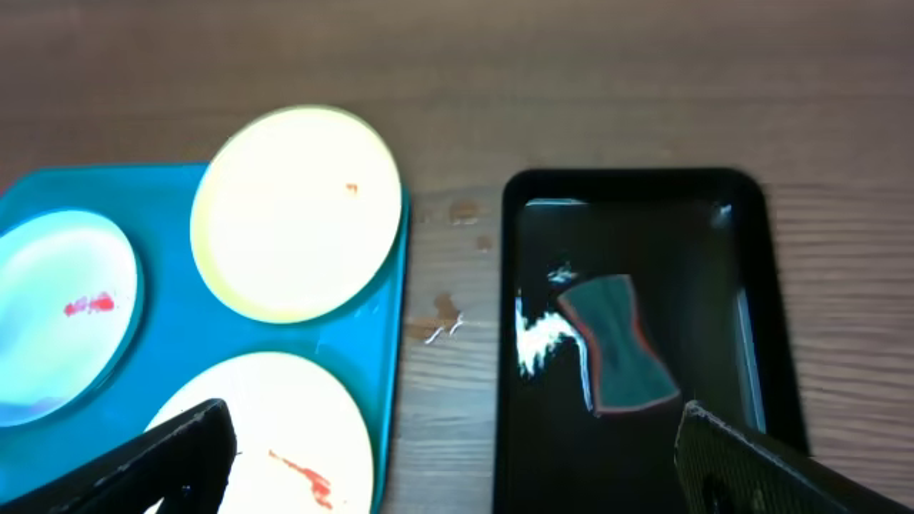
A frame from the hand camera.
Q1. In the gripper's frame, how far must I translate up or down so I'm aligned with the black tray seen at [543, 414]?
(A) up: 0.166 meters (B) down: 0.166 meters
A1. B

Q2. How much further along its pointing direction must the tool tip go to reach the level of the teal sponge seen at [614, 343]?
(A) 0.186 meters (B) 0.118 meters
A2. A

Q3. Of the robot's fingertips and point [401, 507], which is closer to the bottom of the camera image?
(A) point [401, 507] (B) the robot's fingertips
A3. A

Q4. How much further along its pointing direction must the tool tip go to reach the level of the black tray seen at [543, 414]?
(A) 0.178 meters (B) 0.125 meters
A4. A

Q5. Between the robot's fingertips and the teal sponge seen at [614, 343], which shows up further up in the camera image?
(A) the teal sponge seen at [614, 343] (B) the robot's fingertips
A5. A

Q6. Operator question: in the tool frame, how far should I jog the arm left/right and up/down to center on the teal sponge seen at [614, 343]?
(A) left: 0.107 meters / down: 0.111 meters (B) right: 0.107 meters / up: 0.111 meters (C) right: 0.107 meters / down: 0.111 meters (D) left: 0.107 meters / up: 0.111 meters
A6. C

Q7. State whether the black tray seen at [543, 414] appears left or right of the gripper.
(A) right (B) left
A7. A

